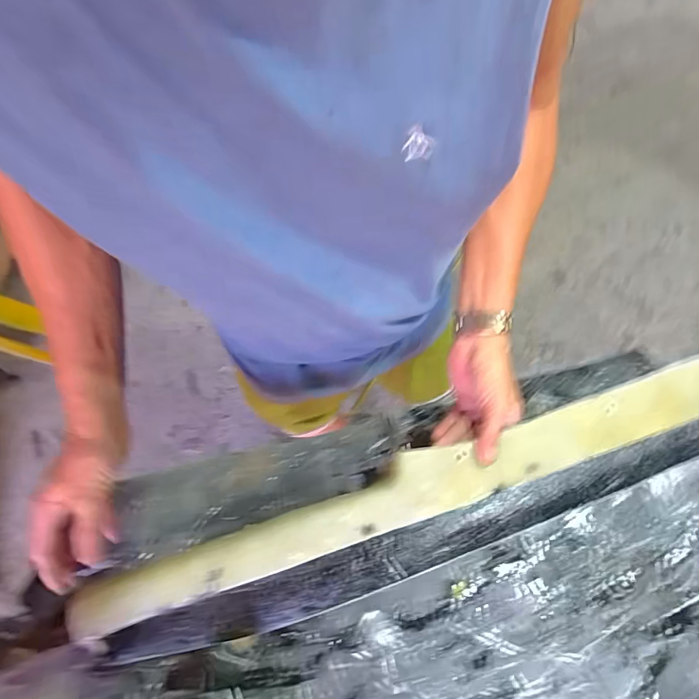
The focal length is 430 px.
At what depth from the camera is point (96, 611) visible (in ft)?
1.269

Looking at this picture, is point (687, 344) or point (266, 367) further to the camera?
point (687, 344)

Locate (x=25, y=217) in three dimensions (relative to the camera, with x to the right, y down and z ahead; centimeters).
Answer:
(-25.5, -10.1, 39.7)

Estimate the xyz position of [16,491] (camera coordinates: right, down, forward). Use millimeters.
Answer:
(-1020, 454, 1426)

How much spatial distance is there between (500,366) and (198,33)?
12.78 inches

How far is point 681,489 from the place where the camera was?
1.537 feet

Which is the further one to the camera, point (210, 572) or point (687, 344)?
point (687, 344)

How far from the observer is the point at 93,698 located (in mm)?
407

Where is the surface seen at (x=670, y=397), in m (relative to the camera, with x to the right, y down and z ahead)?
(0.356, 0.053, 0.434)

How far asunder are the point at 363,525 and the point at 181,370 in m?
1.307

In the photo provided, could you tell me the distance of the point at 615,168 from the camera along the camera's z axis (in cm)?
197.5

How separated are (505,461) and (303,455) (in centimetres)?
26.6

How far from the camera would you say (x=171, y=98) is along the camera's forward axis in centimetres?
23.2

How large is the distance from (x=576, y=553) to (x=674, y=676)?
0.144 meters

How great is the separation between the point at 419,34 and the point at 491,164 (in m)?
0.085

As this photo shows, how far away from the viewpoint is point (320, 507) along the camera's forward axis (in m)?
0.419

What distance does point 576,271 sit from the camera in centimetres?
158.6

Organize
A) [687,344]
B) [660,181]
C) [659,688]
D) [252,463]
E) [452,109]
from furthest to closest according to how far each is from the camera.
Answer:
[660,181] → [687,344] → [252,463] → [659,688] → [452,109]

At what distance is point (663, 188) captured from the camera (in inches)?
71.31

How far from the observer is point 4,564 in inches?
50.70

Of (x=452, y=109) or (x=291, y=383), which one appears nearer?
(x=452, y=109)

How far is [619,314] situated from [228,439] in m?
1.406

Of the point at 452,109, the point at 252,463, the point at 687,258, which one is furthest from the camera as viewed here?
the point at 687,258
